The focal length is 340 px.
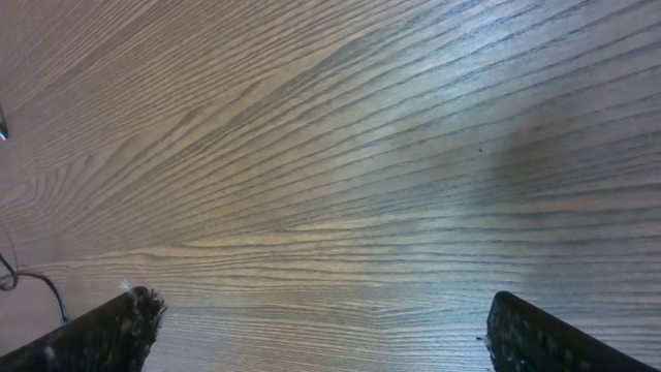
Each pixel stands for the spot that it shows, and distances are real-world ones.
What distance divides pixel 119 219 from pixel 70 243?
0.439 ft

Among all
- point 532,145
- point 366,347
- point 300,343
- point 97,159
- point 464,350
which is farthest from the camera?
point 97,159

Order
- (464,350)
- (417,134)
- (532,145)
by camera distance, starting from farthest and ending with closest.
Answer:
(464,350) > (417,134) > (532,145)

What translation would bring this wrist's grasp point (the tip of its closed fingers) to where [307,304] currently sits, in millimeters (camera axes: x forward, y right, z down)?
(196, -17, 69)

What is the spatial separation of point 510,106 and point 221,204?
24.2cm

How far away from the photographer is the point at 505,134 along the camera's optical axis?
192 mm

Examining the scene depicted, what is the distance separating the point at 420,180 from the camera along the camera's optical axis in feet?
0.724

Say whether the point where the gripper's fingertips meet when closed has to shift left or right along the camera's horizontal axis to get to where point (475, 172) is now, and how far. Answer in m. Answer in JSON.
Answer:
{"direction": "right", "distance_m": 0.091}

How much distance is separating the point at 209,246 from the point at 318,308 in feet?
0.413

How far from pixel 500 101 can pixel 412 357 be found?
0.638 ft

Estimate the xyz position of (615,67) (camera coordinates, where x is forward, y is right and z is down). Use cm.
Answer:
(16.4, 14.2, -5.8)

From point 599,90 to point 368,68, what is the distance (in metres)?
0.125

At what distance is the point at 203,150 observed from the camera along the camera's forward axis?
0.302 metres

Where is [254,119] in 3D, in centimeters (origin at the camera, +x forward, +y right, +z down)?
(26.8, -5.8, -5.2)

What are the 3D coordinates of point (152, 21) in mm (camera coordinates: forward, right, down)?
(293, -155, -144)

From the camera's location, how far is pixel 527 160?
0.190 meters

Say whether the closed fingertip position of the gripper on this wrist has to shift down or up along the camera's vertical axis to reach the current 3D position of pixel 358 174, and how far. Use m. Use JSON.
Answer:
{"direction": "up", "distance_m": 0.042}

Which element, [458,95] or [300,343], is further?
[300,343]

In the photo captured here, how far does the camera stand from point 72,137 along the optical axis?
39.2 centimetres

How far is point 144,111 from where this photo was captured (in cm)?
32.6

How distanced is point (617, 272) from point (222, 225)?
0.951ft

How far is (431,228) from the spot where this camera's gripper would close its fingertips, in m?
0.148

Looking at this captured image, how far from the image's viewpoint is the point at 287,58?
0.796 ft

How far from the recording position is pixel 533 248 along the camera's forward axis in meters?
0.200

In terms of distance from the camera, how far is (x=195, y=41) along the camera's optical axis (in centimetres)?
27.7

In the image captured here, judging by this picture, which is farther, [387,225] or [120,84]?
[120,84]

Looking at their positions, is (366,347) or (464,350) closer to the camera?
(464,350)
